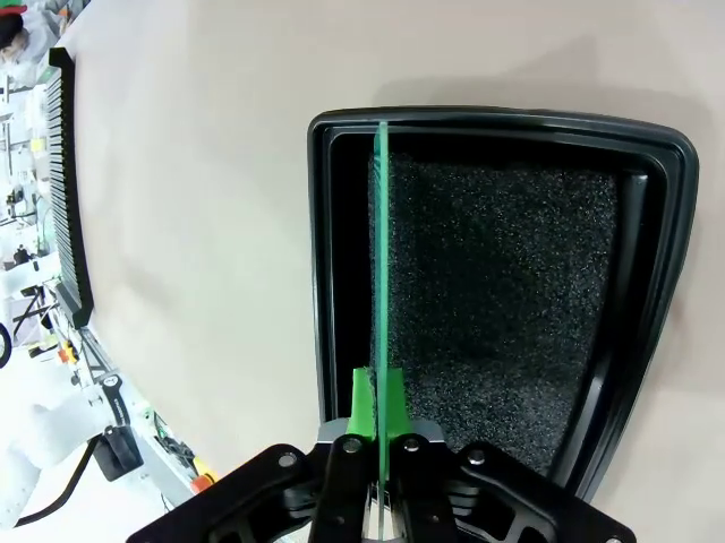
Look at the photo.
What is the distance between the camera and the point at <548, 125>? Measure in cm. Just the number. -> 10
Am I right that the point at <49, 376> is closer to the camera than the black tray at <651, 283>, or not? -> Nope
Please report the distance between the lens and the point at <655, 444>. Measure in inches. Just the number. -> 5
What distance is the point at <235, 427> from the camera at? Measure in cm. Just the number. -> 36
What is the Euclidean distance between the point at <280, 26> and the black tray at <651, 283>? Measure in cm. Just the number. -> 21
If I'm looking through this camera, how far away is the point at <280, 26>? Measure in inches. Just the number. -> 8
